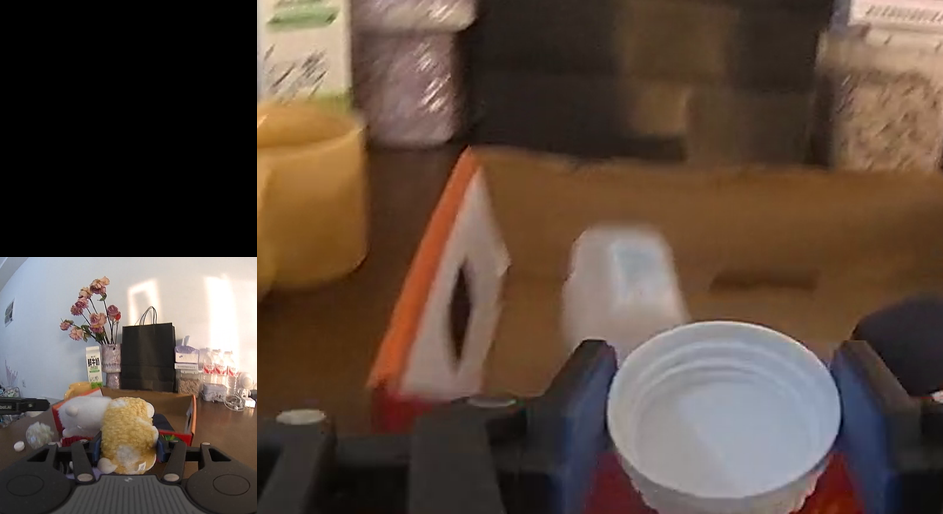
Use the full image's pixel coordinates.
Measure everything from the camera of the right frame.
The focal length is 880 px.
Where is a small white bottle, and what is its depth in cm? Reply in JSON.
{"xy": [622, 286], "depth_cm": 32.8}
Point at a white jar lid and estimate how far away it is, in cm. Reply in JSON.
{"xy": [724, 427], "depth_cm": 12.8}
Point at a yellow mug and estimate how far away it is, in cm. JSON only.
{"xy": [282, 215], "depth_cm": 40.2}
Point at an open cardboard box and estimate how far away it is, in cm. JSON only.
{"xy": [769, 215], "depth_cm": 47.7}
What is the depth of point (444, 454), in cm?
8.6
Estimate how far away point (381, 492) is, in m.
0.091
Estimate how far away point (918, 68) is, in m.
0.693
